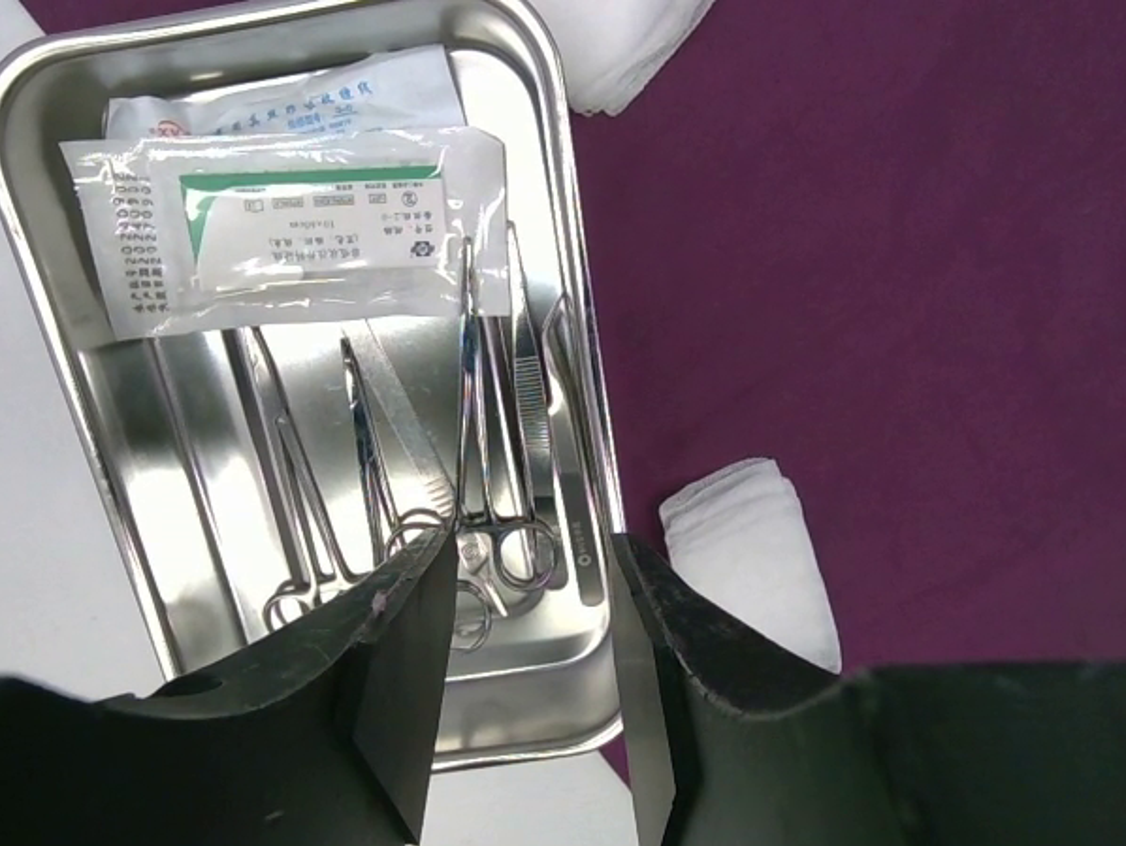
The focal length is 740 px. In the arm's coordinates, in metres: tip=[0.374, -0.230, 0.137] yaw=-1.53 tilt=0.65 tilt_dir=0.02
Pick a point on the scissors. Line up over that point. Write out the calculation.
Scissors: at (539, 547)
Spot straight below the gripper: (536, 432)
Offset right in the image ≈ 0.000 m
Offset up in the image ≈ -0.045 m
Image right, in the arm's axes = (cos(yaw), sin(yaw)) = (cos(-1.53), sin(-1.53)) = (0.041, -0.999)
Image up, in the arm's axes = (-sin(yaw), cos(yaw)) = (0.999, 0.041)
Move = offset right * image right + offset up * image up = 0.000 * (0.041, -0.999) + (-0.045) * (0.999, 0.041) = (-0.045, -0.002) m
New position = tip + move = (0.374, -0.230) + (-0.045, -0.002) = (0.329, -0.232) m
Length of the move = sqrt((-0.045)^2 + (-0.002)^2) = 0.045 m
Already lined up (within 0.02 m)? 0.045 >= 0.02, so no
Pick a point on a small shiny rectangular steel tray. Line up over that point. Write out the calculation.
Small shiny rectangular steel tray: at (159, 409)
Spot straight below the gripper: (536, 432)
Offset right in the image ≈ -0.133 m
Offset up in the image ≈ 0.009 m
Image right, in the arm's axes = (cos(yaw), sin(yaw)) = (cos(-1.53), sin(-1.53)) = (0.041, -0.999)
Image up, in the arm's axes = (-sin(yaw), cos(yaw)) = (0.999, 0.041)
Move = offset right * image right + offset up * image up = -0.133 * (0.041, -0.999) + 0.009 * (0.999, 0.041) = (0.004, 0.133) m
New position = tip + move = (0.374, -0.230) + (0.004, 0.133) = (0.378, -0.097) m
Length of the move = sqrt(0.004^2 + 0.133^2) = 0.133 m
Already lined up (within 0.02 m)? 0.133 >= 0.02, so no
